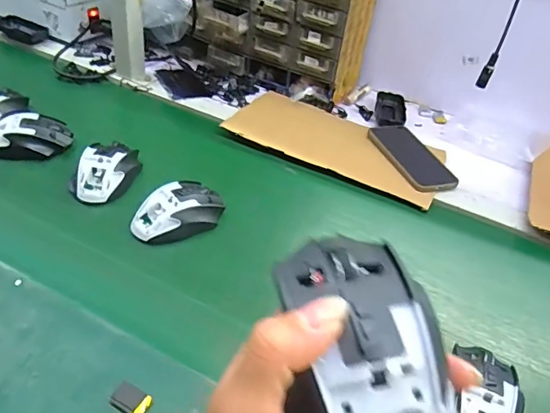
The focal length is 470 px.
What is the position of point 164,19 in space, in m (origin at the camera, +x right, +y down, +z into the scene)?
(-0.206, -0.348, 0.869)

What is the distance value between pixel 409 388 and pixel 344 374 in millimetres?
26

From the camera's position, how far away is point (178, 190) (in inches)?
22.88

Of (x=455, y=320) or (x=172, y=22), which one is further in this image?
(x=172, y=22)

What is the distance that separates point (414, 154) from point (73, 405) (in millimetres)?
588

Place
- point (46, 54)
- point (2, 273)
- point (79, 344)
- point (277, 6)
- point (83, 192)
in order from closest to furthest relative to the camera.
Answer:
point (79, 344)
point (2, 273)
point (83, 192)
point (277, 6)
point (46, 54)

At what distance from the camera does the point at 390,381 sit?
7.00 inches

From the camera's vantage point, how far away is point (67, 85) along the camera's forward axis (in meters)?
0.83

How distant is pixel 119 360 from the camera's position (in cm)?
42.2

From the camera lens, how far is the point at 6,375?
40.5 cm

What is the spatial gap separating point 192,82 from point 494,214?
0.57 m

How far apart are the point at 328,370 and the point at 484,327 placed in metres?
0.41

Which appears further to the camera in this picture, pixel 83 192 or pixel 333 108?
pixel 333 108

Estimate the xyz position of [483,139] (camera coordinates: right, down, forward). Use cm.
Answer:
(37.6, -12.1, 84.1)

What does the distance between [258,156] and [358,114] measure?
0.763ft

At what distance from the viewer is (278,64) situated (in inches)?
33.92

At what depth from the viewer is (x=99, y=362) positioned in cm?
42.0

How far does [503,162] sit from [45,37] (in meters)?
0.90

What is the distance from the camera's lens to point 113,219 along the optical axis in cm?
57.8

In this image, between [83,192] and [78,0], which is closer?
[83,192]

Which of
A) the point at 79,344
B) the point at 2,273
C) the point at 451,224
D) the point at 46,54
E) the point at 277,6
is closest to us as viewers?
the point at 79,344

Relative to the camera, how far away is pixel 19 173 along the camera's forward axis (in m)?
0.62

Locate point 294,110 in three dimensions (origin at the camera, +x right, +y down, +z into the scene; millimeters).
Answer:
(34, -162, 790)
